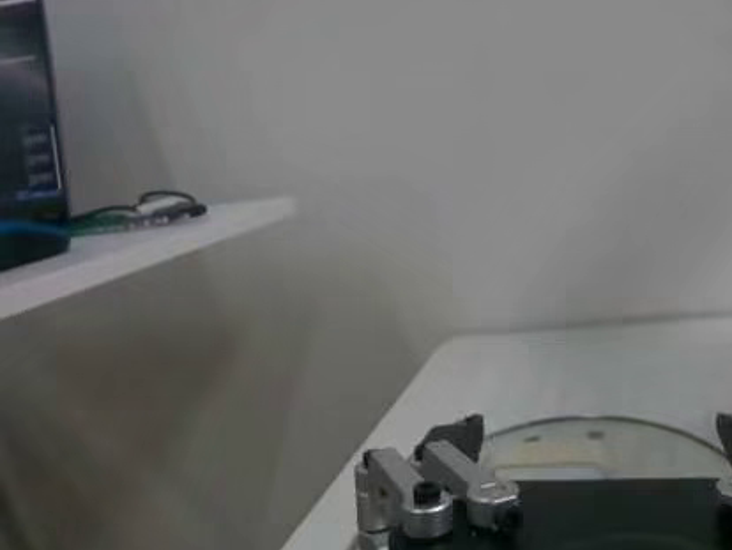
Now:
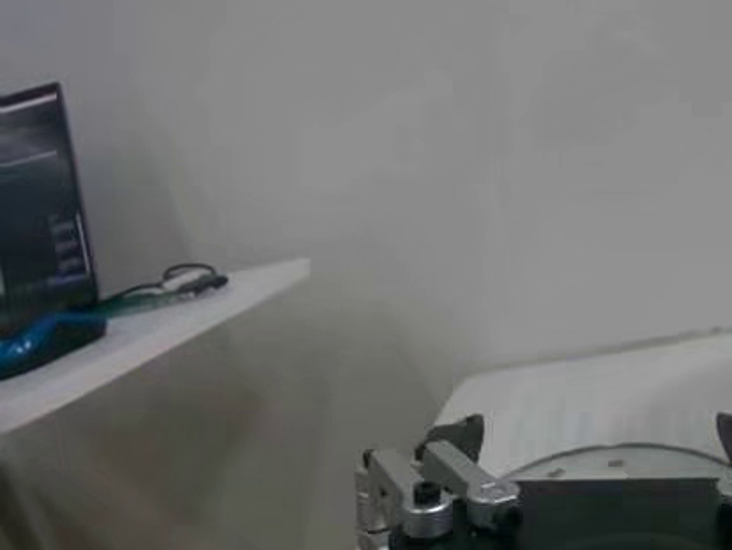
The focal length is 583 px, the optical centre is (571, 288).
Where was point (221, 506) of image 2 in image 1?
[187, 447]
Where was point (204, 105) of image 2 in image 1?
[197, 26]
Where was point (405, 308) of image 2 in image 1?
[392, 260]
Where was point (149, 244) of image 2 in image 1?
[129, 169]
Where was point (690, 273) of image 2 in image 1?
[688, 250]
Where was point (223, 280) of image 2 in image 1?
[201, 209]
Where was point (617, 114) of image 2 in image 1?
[630, 77]
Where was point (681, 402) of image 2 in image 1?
[667, 379]
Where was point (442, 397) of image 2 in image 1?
[423, 355]
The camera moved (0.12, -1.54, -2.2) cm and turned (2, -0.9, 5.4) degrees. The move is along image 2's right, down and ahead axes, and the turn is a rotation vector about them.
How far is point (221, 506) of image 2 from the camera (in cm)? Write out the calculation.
Same point in image 1: (187, 447)
Lens distortion: small
Without the rotation = (187, 447) rotated by (-2, 0.9, -5.4) degrees = (213, 503)
Parallax in x = 213 - 221 = -8 px, too small to triangulate
Depth by eye ≈ 89.5 cm
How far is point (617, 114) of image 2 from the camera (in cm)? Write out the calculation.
Same point in image 1: (630, 77)
Lens distortion: small
Without the rotation = (630, 77) rotated by (-2, 0.9, -5.4) degrees = (620, 94)
Parallax in y = 94 - 114 = -20 px
Pixels from centre = 94 - 288 = -194 px
Depth = (focal length * move down - pixels from centre * move ahead) / parallax = (583 * (-1.54) - (-194) * (-2.2)) / (-20) = (-897.82 - 426.8) / (-20) = -1324.62 / (-20) = 66.2 cm
